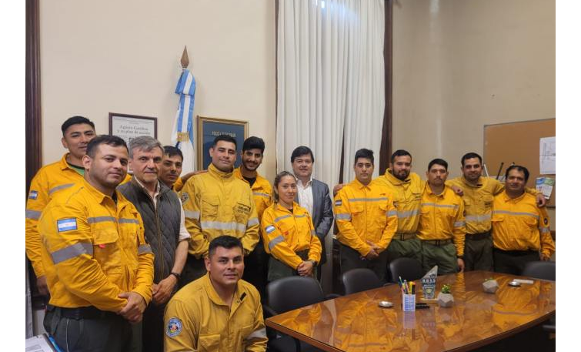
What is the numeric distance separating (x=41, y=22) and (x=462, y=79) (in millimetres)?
5130

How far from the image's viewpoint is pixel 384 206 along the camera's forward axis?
3.99 metres

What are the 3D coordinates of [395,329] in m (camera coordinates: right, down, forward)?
(0.56, 0.82, 2.24)

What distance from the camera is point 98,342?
2.06 metres

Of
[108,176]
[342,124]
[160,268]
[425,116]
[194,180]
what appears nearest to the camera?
[108,176]

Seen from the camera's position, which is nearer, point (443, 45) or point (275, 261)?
point (275, 261)

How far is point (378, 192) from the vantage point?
13.2 ft

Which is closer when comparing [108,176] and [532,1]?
[108,176]

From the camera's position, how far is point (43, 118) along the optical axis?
3.15 meters

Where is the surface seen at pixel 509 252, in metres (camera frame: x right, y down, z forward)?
(2.32, 0.81, 4.43)

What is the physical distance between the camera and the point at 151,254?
2404mm

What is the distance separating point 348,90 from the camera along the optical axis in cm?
530

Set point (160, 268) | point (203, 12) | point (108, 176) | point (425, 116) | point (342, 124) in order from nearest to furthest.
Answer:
point (108, 176), point (160, 268), point (203, 12), point (342, 124), point (425, 116)

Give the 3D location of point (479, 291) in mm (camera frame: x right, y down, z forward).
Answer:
(1377, 843, 3055)

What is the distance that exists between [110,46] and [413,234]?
3333mm

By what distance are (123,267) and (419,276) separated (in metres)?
2.76

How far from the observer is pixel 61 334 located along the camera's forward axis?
2.01m

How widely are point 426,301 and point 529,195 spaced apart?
2.40m

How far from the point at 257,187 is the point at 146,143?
1.37 metres

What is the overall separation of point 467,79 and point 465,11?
3.17 ft

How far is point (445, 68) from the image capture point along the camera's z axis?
6.09 m

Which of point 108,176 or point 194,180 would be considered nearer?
point 108,176

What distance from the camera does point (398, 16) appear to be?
6.02m
